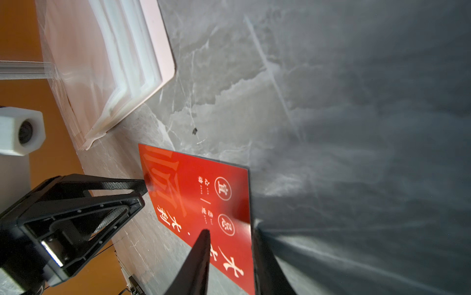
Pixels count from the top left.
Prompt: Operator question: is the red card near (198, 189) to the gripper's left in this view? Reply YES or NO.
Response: YES

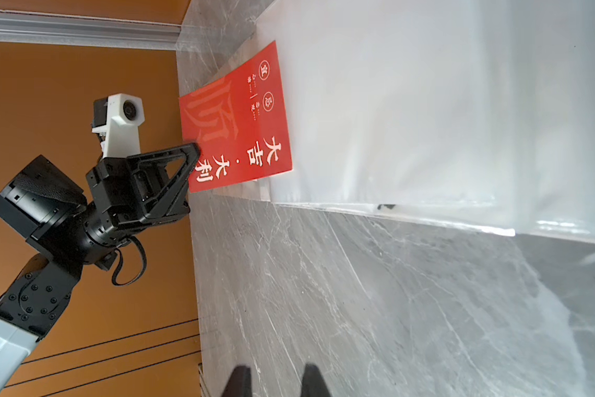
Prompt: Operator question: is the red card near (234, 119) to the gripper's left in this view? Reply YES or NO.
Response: YES

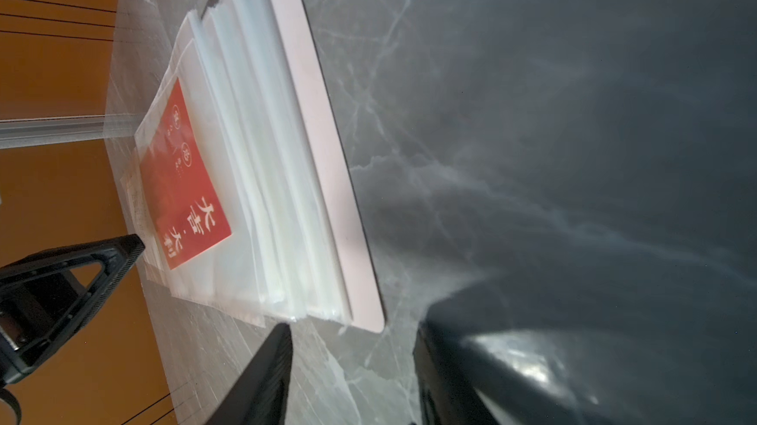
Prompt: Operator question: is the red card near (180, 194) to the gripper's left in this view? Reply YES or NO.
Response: YES

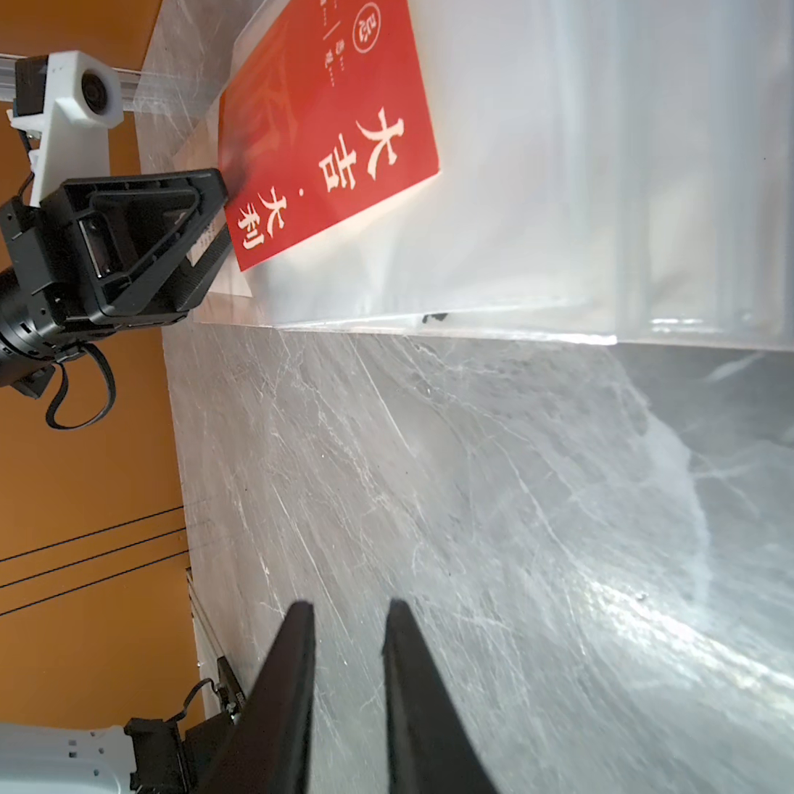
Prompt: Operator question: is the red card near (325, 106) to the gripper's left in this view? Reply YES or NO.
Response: YES

